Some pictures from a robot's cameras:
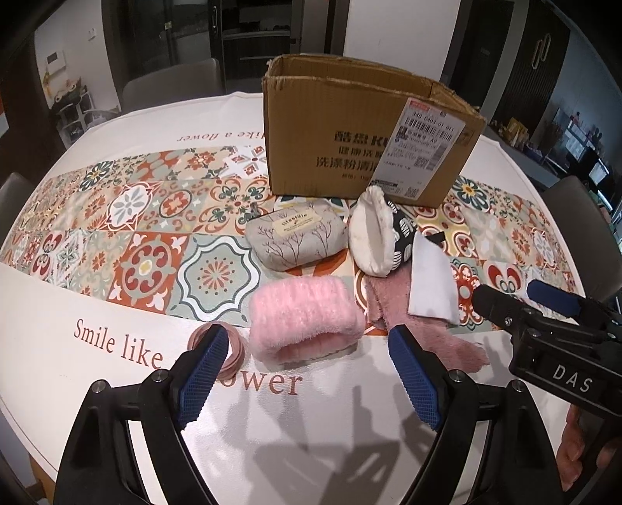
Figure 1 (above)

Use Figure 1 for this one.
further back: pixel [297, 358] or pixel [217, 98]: pixel [217, 98]
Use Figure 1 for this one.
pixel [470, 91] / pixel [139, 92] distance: 325cm
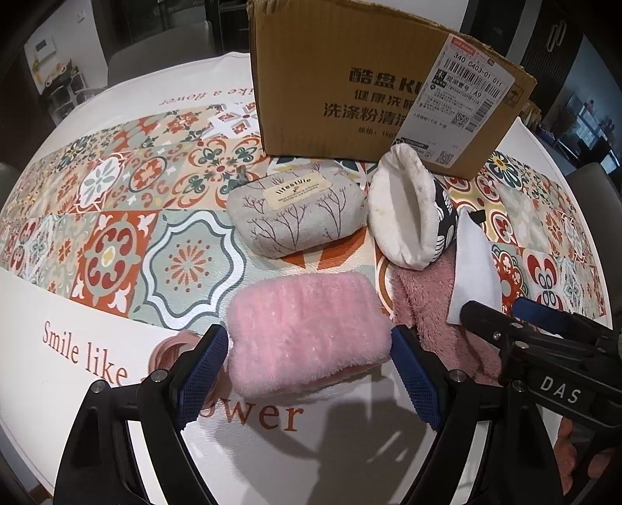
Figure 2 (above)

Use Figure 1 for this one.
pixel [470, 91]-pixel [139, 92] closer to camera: pixel [139, 92]
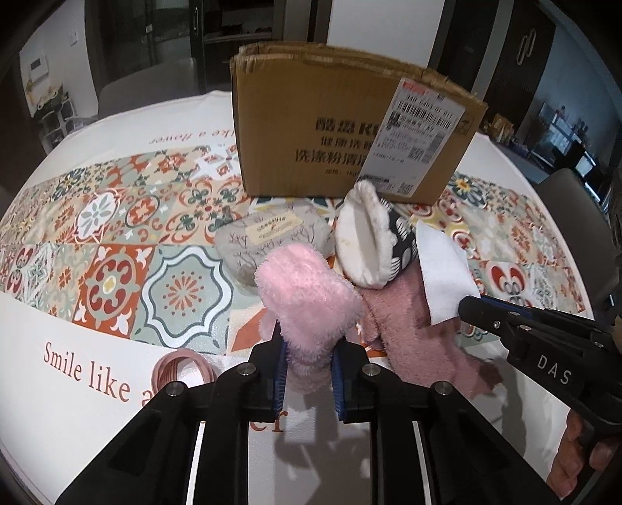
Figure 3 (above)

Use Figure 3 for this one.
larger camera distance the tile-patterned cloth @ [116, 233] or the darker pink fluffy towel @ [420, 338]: the tile-patterned cloth
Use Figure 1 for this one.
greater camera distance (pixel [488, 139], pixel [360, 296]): pixel [488, 139]
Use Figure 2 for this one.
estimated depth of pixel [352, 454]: 11cm
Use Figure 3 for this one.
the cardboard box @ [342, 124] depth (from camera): 18cm
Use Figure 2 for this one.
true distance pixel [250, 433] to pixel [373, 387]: 8cm
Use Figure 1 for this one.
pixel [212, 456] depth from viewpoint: 14cm
